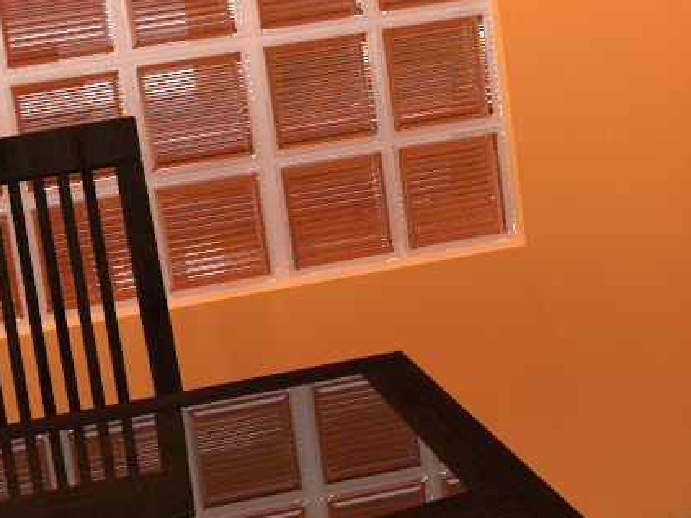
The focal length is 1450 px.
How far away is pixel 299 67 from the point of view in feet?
6.77

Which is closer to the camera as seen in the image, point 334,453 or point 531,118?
point 334,453

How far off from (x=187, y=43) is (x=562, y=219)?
2.03ft

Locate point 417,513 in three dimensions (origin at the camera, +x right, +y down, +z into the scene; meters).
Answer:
(0.02, 0.07, 0.40)

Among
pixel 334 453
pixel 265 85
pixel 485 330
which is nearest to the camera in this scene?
pixel 334 453

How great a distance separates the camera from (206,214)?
2.07 m

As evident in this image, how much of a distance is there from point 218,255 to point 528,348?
1.61 feet

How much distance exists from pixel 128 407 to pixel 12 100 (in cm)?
82

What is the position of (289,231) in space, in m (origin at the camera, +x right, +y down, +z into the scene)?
(-0.08, -0.04, 2.10)

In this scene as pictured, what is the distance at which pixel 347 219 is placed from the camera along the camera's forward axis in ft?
6.96

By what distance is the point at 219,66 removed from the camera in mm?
2036

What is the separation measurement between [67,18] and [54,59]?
0.06 m

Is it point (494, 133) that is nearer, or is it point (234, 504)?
point (234, 504)

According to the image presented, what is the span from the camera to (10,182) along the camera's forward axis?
150cm

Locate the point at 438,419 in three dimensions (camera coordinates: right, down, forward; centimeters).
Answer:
(7, 12, 115)

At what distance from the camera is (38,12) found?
1.96 m

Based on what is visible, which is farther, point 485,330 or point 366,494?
point 485,330

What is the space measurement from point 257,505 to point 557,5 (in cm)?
127

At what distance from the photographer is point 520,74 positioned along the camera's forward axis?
6.96 ft

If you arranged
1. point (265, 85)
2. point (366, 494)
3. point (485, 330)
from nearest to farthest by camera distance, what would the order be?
1. point (366, 494)
2. point (265, 85)
3. point (485, 330)

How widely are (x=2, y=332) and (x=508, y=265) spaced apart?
745mm

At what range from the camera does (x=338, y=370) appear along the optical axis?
1.31 metres

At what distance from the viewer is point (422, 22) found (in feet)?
6.84
